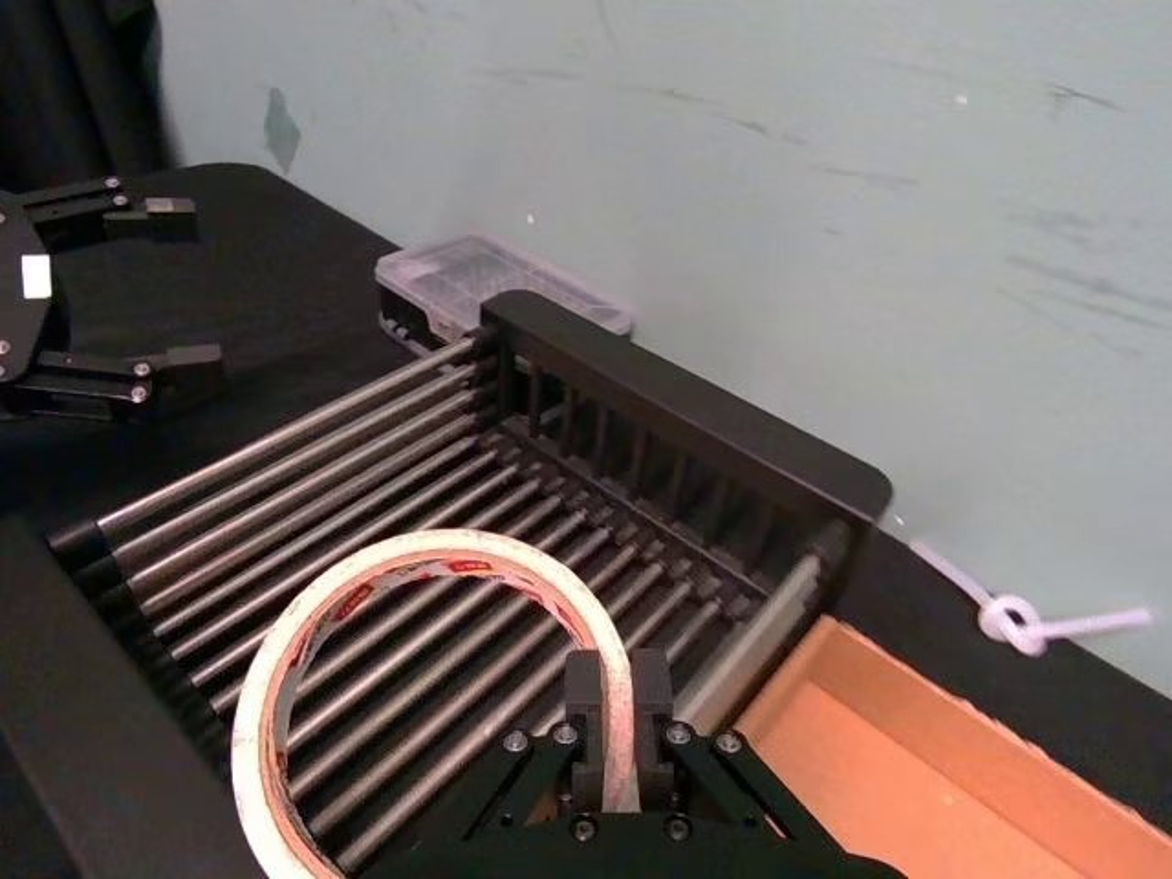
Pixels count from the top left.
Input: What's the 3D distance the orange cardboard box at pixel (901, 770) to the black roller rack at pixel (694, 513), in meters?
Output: Around 0.136 m.
